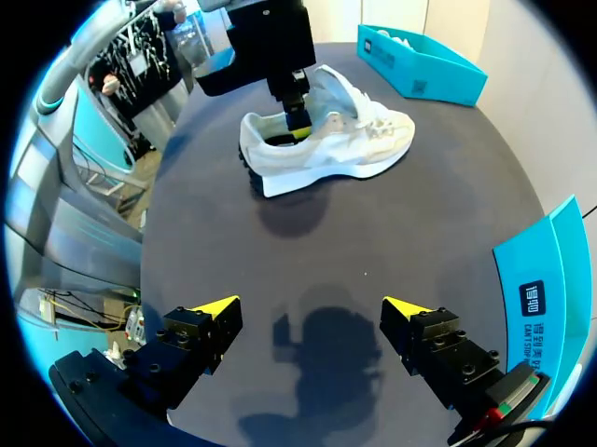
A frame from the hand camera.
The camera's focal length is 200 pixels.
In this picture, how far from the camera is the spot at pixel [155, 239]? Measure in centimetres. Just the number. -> 29.1
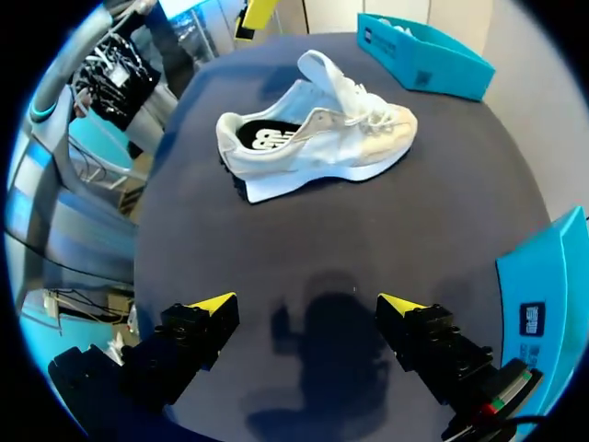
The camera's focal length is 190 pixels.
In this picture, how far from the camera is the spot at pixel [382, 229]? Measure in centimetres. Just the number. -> 23.8
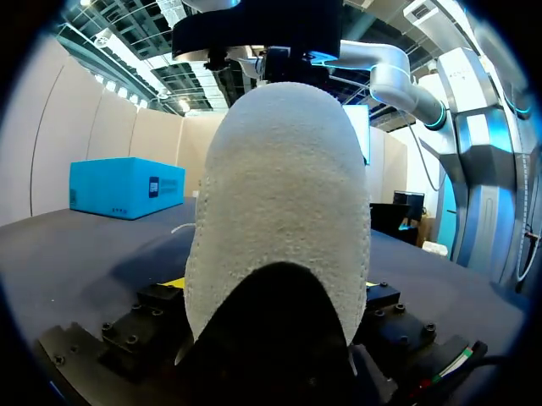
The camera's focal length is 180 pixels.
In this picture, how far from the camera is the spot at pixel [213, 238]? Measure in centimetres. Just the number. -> 6.2
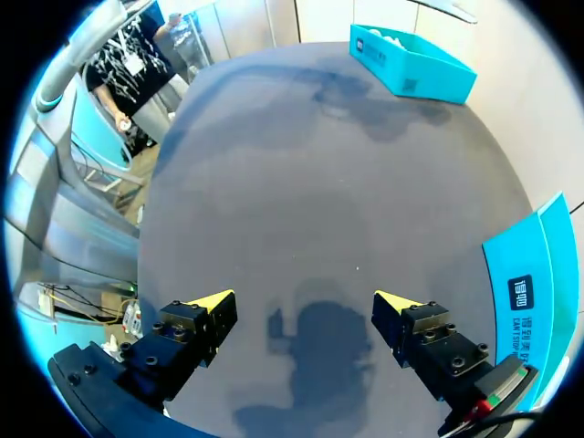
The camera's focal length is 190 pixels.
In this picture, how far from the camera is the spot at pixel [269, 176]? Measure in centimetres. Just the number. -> 30.9
